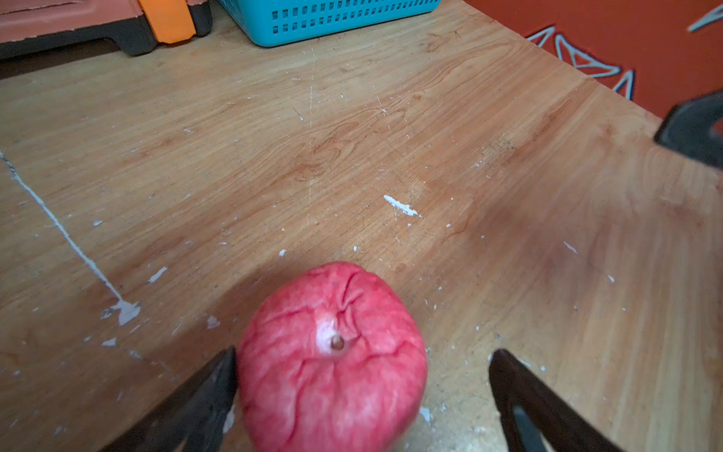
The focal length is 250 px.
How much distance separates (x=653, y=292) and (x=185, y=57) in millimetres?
436

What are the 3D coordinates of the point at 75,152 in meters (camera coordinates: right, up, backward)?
(-0.197, 0.042, -0.172)

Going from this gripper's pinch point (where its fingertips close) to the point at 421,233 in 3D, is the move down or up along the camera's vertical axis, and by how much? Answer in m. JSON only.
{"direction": "up", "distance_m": 0.040}

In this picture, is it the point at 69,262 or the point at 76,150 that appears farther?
the point at 76,150

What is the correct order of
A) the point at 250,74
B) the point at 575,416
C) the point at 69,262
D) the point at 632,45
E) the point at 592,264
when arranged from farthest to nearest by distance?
the point at 632,45
the point at 250,74
the point at 592,264
the point at 69,262
the point at 575,416

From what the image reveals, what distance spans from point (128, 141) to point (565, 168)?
1.225 feet

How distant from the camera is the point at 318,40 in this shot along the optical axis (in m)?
0.290

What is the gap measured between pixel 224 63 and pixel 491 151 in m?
0.268

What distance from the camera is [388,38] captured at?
1.044 feet

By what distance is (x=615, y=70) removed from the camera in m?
0.398

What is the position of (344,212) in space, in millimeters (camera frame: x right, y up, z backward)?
(-15, 4, -183)

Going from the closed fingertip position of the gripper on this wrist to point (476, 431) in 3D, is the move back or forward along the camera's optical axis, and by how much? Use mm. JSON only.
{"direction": "forward", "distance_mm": 35}

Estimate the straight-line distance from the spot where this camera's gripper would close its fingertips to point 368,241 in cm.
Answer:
8.7

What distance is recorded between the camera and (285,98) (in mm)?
233

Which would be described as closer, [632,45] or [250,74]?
[250,74]

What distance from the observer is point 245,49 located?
0.852 ft

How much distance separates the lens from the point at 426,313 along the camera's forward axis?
157mm

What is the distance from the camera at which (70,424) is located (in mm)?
109

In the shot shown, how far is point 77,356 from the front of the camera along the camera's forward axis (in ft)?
0.393

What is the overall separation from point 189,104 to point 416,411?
0.255 m

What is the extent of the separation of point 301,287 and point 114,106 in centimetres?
22.2

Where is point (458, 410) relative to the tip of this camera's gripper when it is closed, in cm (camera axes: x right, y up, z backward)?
(4.9, -4.5, -3.9)

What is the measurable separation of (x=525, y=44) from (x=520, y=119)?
18.6 centimetres

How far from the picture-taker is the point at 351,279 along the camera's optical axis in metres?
0.106

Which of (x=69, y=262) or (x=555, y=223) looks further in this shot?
(x=555, y=223)

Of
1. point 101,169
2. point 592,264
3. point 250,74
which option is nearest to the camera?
point 101,169

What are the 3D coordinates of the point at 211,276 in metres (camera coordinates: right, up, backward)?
(-0.090, -0.032, -0.147)
